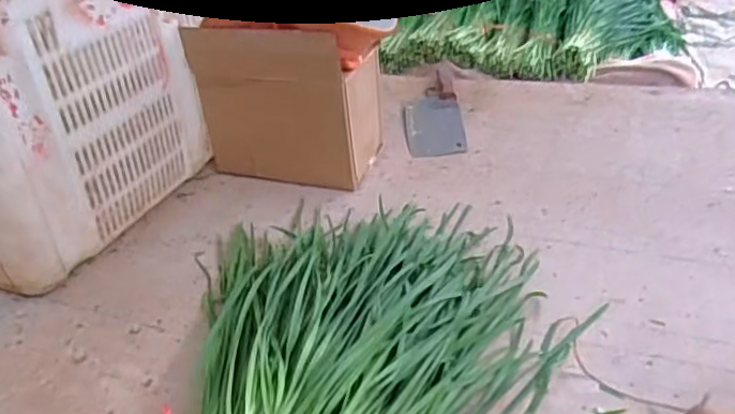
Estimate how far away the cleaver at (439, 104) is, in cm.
102.1
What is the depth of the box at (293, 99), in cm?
88.1
